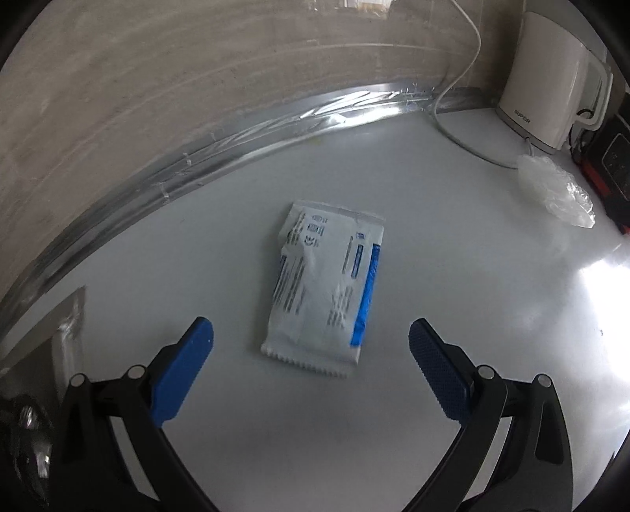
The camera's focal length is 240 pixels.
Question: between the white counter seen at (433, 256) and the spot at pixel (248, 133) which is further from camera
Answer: spot at pixel (248, 133)

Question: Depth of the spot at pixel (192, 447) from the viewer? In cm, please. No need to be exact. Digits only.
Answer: 10

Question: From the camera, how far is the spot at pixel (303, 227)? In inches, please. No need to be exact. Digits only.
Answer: 6

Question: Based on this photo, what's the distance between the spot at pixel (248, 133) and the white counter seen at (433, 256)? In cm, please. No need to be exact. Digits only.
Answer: 19

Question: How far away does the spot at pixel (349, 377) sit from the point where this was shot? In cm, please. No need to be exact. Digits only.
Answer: 12

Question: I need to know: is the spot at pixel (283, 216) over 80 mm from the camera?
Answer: yes

